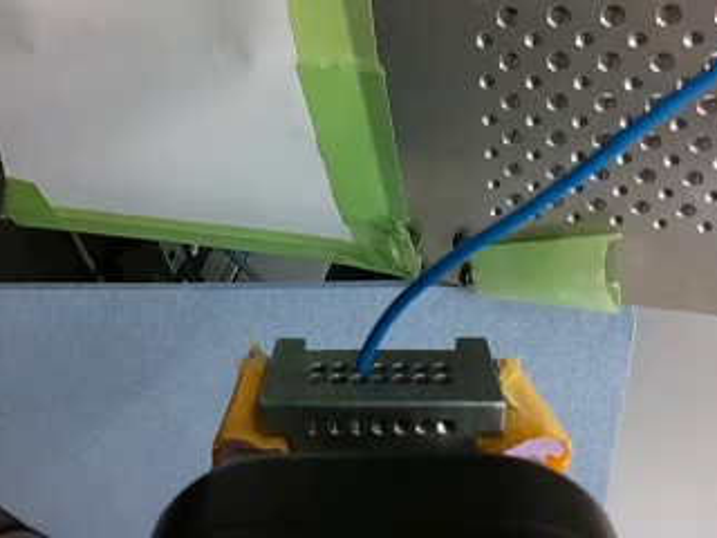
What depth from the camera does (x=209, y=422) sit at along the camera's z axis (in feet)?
1.834

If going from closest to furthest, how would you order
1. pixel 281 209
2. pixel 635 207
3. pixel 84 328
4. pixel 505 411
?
pixel 505 411
pixel 635 207
pixel 281 209
pixel 84 328

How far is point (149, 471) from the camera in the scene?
2.063 feet

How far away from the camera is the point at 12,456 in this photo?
639 millimetres

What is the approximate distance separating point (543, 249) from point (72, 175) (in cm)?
32.1

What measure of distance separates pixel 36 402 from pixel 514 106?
470 mm

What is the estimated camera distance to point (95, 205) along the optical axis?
49.1cm

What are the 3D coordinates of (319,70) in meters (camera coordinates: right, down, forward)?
(-0.019, -0.095, 0.326)

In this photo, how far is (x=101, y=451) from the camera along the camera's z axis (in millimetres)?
615

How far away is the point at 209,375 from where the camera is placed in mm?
515

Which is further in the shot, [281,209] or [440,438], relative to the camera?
[281,209]

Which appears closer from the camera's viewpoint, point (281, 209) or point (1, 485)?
point (281, 209)

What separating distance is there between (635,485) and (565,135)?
62.9cm

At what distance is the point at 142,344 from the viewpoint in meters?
0.502

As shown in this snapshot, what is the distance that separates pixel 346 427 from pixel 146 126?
0.335 meters

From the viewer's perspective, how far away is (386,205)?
38.5 cm

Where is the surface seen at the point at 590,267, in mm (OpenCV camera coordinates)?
(120, -1, 348)

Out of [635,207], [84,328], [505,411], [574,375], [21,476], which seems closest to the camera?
[505,411]

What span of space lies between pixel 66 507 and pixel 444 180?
574 mm

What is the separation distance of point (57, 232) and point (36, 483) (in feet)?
1.016

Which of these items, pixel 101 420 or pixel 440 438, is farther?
pixel 101 420

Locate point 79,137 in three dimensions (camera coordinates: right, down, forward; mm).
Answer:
(-178, -83, 438)

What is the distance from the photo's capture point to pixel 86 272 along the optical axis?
890mm
